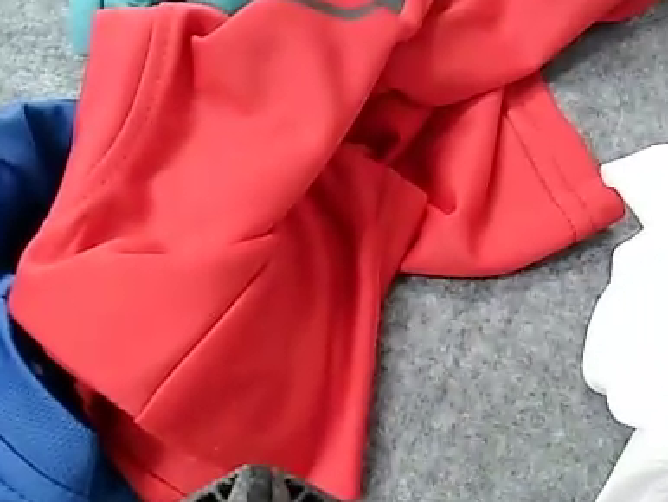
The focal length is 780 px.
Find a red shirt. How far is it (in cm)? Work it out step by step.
Location: (327, 141)
Endpoints: (40, 231), (596, 231)
Size in pixels = 596 − 40 = 556 px
Physical size ≈ 16.8 cm
Distance from the camera = focal length × physical size / size in pixels = 780 × 16.8 / 556 = 23.6 cm
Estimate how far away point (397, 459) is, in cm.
24.7
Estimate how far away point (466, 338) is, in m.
0.257
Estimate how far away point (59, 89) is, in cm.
33.9
